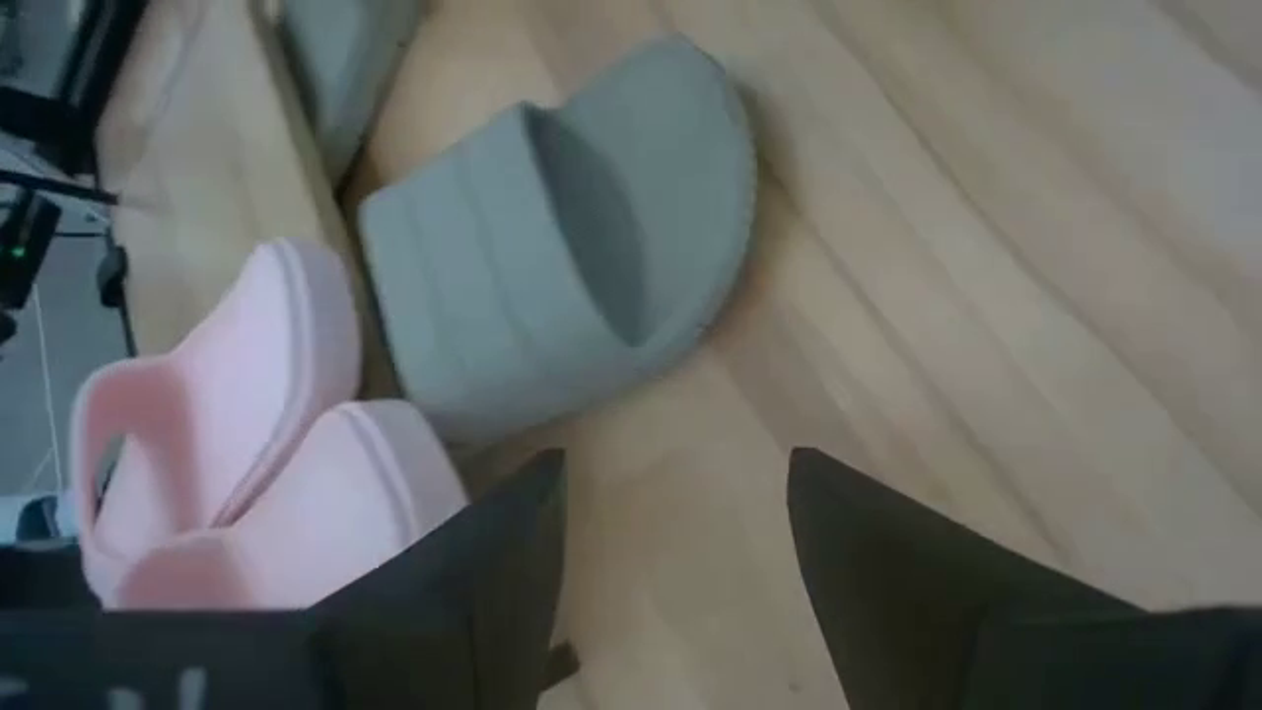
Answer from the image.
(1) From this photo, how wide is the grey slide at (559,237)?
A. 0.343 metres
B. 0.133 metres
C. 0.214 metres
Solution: B
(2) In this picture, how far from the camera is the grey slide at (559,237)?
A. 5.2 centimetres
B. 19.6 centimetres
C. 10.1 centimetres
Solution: B
